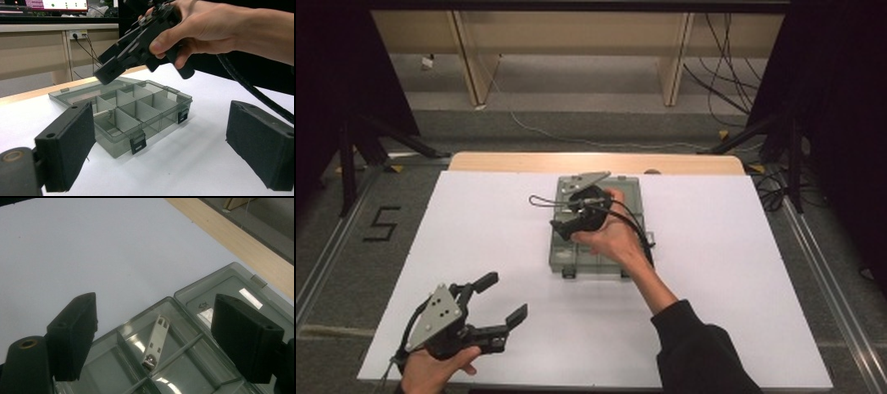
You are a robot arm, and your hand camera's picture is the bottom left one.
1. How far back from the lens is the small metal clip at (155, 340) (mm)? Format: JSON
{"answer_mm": 179}
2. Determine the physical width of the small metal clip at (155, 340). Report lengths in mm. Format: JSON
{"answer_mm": 13}
